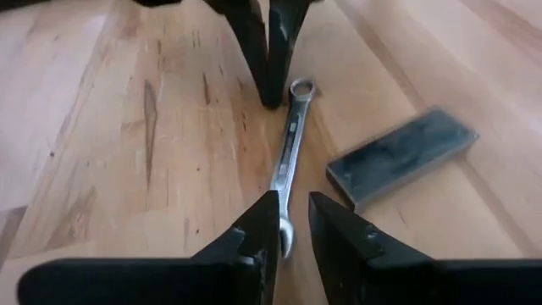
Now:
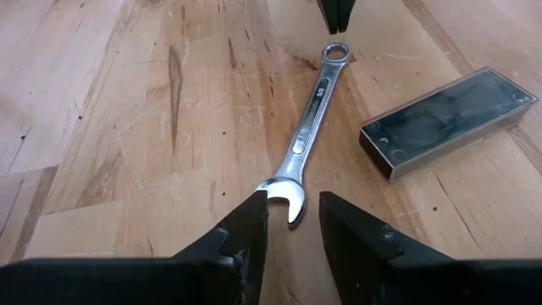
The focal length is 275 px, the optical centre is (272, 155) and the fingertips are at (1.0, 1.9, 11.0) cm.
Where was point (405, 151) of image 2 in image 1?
[366, 186]
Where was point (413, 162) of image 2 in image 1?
[374, 196]
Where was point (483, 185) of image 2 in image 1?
[437, 215]
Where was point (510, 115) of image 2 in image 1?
[458, 150]
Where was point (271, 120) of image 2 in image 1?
[243, 156]
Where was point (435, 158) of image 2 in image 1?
[394, 192]
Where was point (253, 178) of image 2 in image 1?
[226, 215]
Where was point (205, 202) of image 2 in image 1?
[179, 241]
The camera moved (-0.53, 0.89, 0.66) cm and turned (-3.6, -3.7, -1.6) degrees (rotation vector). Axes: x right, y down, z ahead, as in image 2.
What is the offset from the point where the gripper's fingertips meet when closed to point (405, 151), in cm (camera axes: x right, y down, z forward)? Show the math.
Match in image 1: (366, 186)
Lens distortion: small
With the camera's turn undone = (366, 186) rotated by (3.6, 3.7, 1.6) degrees = (385, 172)
Disparity in y = 172 - 151 = 21 px
Pixels from centre = 172 - 155 = 17 px
Depth = (focal length × move down - pixels from centre × move ahead) / disparity = (275 × 0.89 - 17 × 0.66) / 21 = (244.75 - 11.22) / 21 = 233.53 / 21 = 11.1 cm
Right of the camera = (x - centre x) × depth / focal length = (405 - 272) × 11.1 / 275 = 5.4 cm
Down from the camera = (y - centre y) × depth / focal length = (151 - 155) × 11.1 / 275 = -0.2 cm
Offset = (right, down, depth) - fingertips = (5.4, -0.2, 11.1) - (1.0, 1.9, 11.0) = (4.4, -2.1, 0.1) cm
Would the fingertips close on that exact spot? no
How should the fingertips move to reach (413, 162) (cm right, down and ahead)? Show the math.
Match in image 1: (374, 196)
Lens distortion: small
With the camera's turn undone = (374, 196) rotated by (3.6, 3.7, 1.6) degrees = (393, 182)
Disparity in x = 393 - 413 = -20 px
Pixels from centre = 393 - 272 = 121 px
Depth = (focal length × move right - pixels from centre × move ahead) / disparity = (275 × (-0.53) - 121 × 0.66) / (-20) = (-145.75 - 79.86) / (-20) = -225.61 / (-20) = 11.3 cm
Right of the camera = (x - centre x) × depth / focal length = (413 - 272) × 11.3 / 275 = 5.8 cm
Down from the camera = (y - centre y) × depth / focal length = (162 - 155) × 11.3 / 275 = 0.3 cm
Offset = (right, down, depth) - fingertips = (5.8, 0.3, 11.3) - (1.0, 1.9, 11.0) = (4.8, -1.6, 0.3) cm
Would the fingertips close on that exact spot? maybe
